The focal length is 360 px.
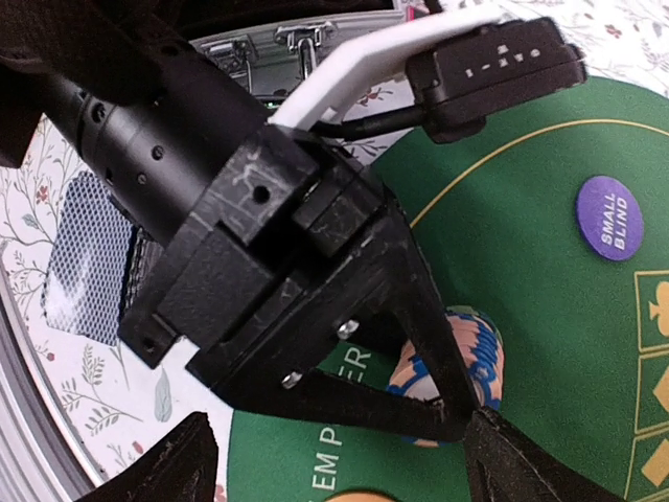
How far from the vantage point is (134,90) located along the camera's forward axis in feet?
0.26

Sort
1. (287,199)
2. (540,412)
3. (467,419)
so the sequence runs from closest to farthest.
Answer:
(287,199) → (467,419) → (540,412)

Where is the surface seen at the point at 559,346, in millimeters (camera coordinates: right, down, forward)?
(107, 47, 143)

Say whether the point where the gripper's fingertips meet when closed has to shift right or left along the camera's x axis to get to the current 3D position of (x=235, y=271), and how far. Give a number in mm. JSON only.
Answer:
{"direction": "left", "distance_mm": 20}

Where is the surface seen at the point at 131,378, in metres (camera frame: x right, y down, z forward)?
(-0.112, 0.070, 0.164)

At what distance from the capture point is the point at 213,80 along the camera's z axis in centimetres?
9.1

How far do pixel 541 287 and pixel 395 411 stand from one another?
0.10 meters

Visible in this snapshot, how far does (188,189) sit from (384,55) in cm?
6.0

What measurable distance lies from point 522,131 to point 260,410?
7.19 inches

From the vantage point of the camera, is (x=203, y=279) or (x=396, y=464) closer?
(x=203, y=279)

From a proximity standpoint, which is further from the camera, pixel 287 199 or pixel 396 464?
pixel 396 464

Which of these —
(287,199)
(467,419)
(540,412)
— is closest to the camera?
(287,199)

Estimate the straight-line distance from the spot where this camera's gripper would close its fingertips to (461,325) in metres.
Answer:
0.05

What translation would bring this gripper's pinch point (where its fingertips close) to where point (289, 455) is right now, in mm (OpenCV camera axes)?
(-23, 44, 53)

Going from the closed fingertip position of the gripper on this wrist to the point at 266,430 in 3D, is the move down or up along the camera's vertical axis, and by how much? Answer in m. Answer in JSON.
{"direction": "down", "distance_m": 0.032}

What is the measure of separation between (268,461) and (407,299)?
0.12m

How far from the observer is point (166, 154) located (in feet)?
0.27

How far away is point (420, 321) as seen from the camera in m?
0.08

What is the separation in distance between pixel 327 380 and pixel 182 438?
44 mm

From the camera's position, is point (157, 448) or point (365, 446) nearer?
point (157, 448)

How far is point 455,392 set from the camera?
9.3cm

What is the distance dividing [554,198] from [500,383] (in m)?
0.11

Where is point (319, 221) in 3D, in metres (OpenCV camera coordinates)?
(-0.003, -0.005, 0.069)

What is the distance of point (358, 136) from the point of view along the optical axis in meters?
0.10

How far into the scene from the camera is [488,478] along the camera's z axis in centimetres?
7.5

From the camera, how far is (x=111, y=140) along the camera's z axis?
85 millimetres

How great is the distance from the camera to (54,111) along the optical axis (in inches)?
3.44
